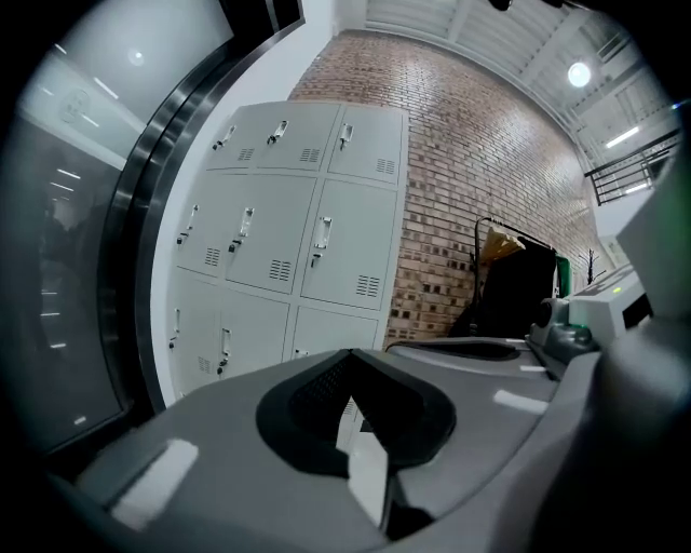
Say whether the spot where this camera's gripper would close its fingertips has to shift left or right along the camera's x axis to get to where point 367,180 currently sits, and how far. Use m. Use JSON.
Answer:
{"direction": "right", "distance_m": 0.066}

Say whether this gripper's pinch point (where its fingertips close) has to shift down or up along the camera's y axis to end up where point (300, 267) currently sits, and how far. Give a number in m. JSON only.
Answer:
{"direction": "up", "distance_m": 0.075}

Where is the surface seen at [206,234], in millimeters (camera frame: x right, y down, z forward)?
(-543, -153, 508)

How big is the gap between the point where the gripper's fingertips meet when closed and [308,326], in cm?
42.8

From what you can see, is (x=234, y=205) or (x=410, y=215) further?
(x=410, y=215)

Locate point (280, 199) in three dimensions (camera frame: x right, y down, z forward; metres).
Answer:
(-0.234, -0.264, 0.520)

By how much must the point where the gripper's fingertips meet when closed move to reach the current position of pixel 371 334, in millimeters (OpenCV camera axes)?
(73, 140, 392)

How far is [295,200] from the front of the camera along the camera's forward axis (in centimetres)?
52.0

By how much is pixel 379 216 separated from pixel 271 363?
62.3cm

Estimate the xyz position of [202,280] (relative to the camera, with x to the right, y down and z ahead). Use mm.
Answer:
(-549, 23, 500)

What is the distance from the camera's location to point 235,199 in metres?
0.517

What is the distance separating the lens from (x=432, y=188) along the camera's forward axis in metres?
0.958

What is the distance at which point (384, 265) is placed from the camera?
51.4cm

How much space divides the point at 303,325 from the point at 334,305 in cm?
11.9

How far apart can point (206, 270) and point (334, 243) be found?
494 millimetres

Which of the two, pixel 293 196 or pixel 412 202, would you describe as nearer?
pixel 293 196

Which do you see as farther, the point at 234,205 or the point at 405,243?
the point at 405,243

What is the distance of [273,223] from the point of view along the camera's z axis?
0.516 meters

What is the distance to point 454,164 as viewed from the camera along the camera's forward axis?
0.975m

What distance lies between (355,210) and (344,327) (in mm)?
387

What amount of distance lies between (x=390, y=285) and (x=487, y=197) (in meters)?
1.249

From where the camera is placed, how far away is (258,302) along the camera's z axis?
50.2 cm

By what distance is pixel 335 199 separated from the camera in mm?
522

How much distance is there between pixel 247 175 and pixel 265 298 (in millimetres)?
482

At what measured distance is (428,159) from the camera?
38.13 inches
